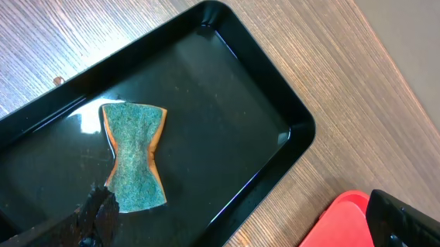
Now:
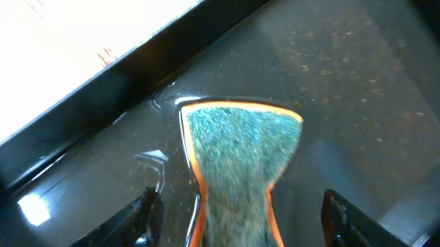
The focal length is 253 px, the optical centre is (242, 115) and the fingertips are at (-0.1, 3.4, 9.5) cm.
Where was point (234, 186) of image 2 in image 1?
[127, 138]
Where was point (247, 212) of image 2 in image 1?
[133, 150]
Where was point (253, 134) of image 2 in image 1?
[138, 115]
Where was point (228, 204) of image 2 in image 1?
[124, 146]
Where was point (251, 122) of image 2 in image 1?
[137, 110]
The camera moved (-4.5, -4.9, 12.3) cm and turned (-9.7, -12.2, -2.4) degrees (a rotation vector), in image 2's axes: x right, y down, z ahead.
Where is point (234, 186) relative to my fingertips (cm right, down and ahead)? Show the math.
Match in image 1: (127, 138)
Lens distortion: small
Corrected for the turn = (127, 138) rotated by (9.7, 12.2, 2.4) degrees = (187, 91)
Parallax in y = 91 - 186 = -95 px
Pixels from centre = 91 - 115 = -24 px
Depth = (focal length * move down - pixels from centre * move ahead) / parallax = (253 * (-4.9) - (-24) * 12.3) / (-95) = (-1239.7 - (-295.2)) / (-95) = -944.5 / (-95) = 9.9 cm
Right of the camera = (x - centre x) * depth / focal length = (234 - 242) * 9.9 / 253 = -0.3 cm
Down from the camera = (y - centre y) * depth / focal length = (186 - 115) * 9.9 / 253 = 2.8 cm
From the fingertips = (right, down, depth) - fingertips = (-0.3, 2.8, 9.9) - (-0.1, 3.4, 9.5) = (-0.2, -0.6, 0.4) cm
Is that point where the fingertips would close? maybe
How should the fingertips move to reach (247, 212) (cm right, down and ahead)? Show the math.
Match in image 1: (133, 150)
Lens distortion: small
Corrected for the turn = (133, 150) rotated by (9.7, 12.2, 2.4) degrees = (193, 103)
Parallax in y = 103 - 212 = -109 px
Pixels from centre = 103 - 115 = -12 px
Depth = (focal length * move down - pixels from centre * move ahead) / parallax = (253 * (-4.9) - (-12) * 12.3) / (-109) = (-1239.7 - (-147.6)) / (-109) = -1092.1 / (-109) = 10.0 cm
Right of the camera = (x - centre x) * depth / focal length = (247 - 242) * 10.0 / 253 = 0.2 cm
Down from the camera = (y - centre y) * depth / focal length = (212 - 115) * 10.0 / 253 = 3.8 cm
From the fingertips = (right, down, depth) - fingertips = (0.2, 3.8, 10.0) - (-0.1, 3.4, 9.5) = (0.3, 0.4, 0.5) cm
Is that point where the fingertips would close? yes
